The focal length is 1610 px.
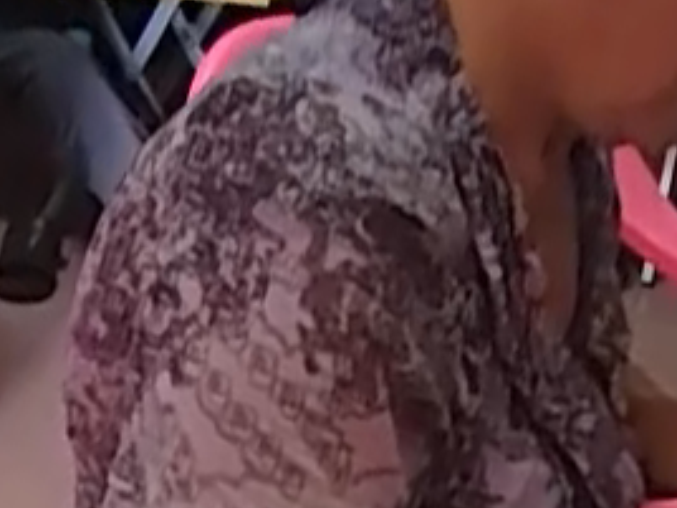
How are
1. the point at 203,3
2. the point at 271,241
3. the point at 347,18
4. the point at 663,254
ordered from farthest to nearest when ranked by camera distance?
the point at 203,3
the point at 663,254
the point at 347,18
the point at 271,241

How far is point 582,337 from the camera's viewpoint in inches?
31.55

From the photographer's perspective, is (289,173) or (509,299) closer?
(289,173)

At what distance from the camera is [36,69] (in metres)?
2.144

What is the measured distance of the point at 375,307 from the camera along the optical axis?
640 millimetres

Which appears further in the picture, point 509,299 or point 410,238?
point 509,299

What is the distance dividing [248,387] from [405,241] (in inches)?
3.34

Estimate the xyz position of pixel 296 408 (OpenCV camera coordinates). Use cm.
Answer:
(-1.6, 5.9, 62.1)

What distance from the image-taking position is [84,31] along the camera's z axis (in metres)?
2.157

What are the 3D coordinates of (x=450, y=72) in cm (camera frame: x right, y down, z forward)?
(4.9, -7.9, 70.3)

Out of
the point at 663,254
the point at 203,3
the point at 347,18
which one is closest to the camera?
the point at 347,18

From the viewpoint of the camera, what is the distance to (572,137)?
716mm

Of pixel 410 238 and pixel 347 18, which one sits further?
pixel 347 18

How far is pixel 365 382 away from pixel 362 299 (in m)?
0.033

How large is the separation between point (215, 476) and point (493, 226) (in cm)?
15.9

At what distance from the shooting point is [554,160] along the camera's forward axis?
29.09 inches

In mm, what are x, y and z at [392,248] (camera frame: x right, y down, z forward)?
(21, -2, 637)

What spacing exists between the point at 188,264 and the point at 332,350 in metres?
0.070

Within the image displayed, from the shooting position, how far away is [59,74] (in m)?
2.113

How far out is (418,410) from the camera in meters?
0.659

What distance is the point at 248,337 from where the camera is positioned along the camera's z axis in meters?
0.631

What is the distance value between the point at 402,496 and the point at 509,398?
0.080m

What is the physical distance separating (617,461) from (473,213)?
0.574 ft
